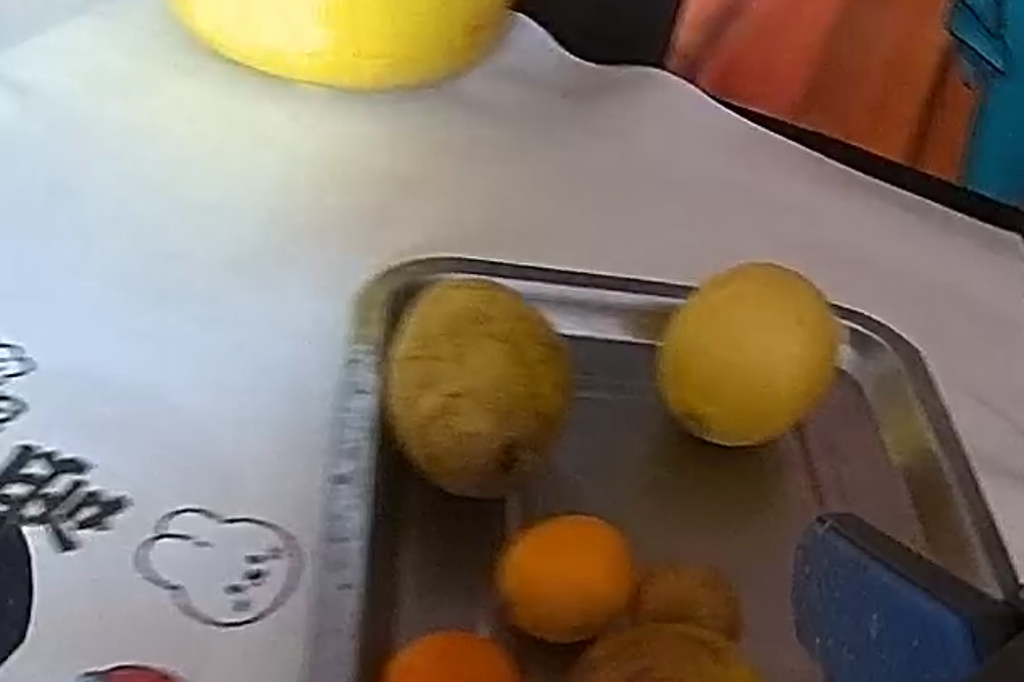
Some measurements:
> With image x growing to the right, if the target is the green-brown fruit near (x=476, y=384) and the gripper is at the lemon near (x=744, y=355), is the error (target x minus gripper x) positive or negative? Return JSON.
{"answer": "negative"}
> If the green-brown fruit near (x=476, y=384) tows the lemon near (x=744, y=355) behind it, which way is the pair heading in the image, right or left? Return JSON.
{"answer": "left"}
